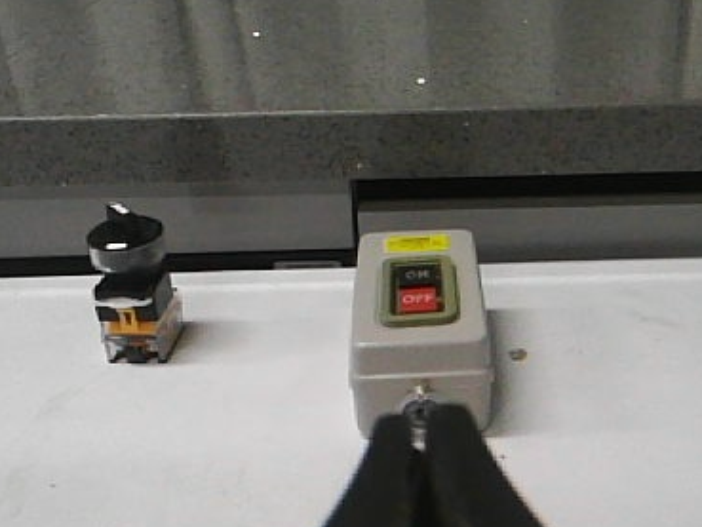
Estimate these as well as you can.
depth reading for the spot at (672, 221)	51.6 centimetres
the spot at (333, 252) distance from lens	54.6 centimetres
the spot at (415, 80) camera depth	53.1 centimetres
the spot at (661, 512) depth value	35.3 centimetres
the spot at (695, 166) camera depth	48.5 centimetres
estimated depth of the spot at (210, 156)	50.3 centimetres
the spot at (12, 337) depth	49.5 centimetres
